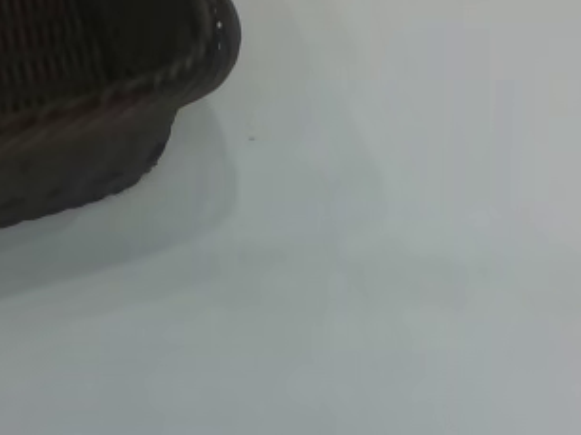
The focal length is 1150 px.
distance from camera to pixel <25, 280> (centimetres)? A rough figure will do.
49 centimetres from the camera.

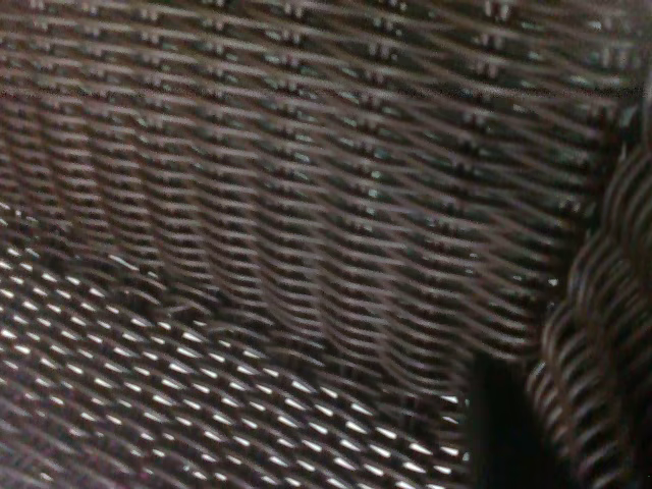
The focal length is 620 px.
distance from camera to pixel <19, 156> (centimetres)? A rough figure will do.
24 centimetres from the camera.

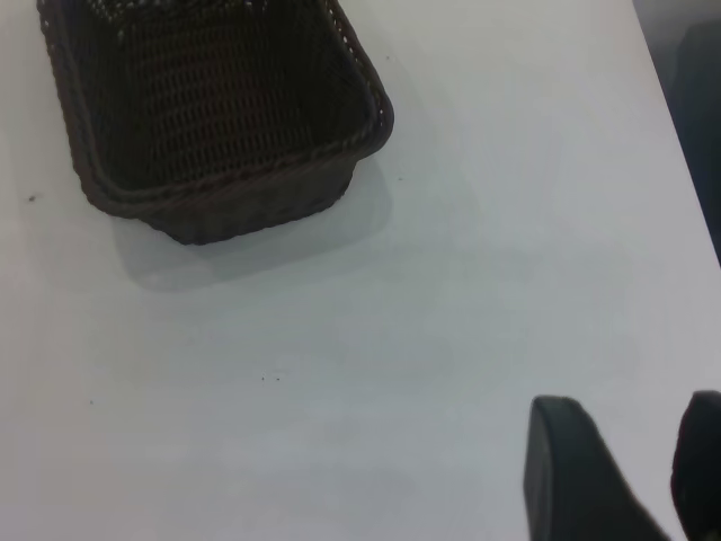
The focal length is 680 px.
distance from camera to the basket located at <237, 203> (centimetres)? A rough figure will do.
44 centimetres from the camera.

